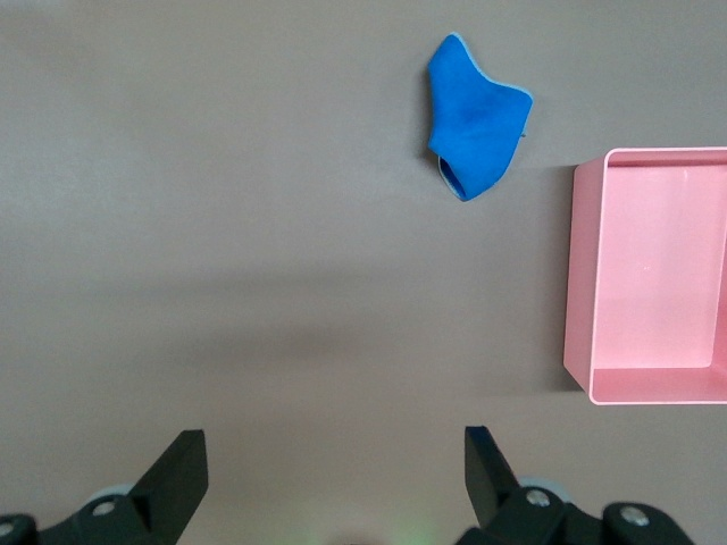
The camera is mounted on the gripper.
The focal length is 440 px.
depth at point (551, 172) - 62 cm
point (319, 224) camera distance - 64 cm
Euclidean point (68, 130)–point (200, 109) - 19 cm
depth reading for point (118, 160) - 63 cm
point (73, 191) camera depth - 64 cm
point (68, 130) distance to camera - 62 cm
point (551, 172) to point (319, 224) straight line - 34 cm
